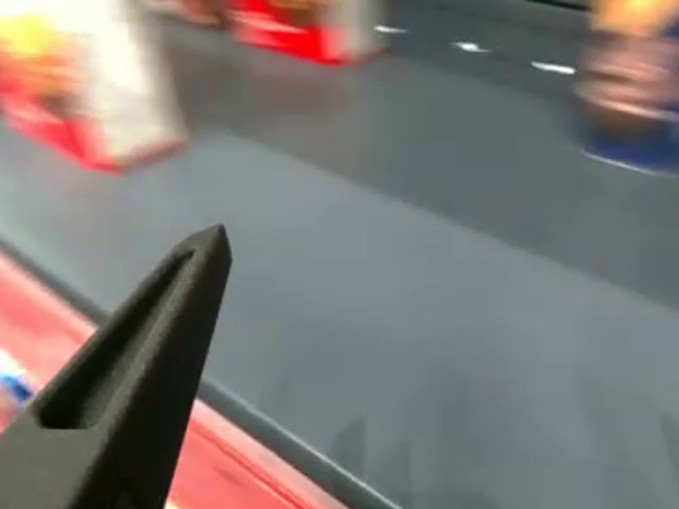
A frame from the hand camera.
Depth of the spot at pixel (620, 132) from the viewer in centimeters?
26.7

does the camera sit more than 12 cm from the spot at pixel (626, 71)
Yes

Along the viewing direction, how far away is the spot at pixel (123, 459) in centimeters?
8.0

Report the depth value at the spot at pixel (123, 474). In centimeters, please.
8.0

